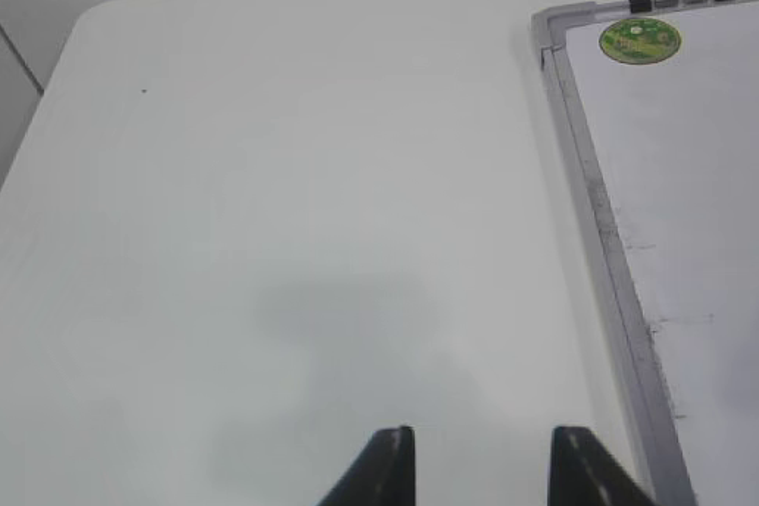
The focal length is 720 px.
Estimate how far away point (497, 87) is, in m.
0.530
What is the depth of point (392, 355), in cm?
38.5
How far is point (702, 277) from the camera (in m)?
0.402
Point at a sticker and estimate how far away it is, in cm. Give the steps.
Location: (636, 41)
Opposite edges: (600, 41), (680, 41)
Size in pixels = 680 - 600 = 80 px
Real size ~ 5.8 cm
Depth = focal length * real size / size in pixels = 720 * 5.8 / 80 = 52.2 cm
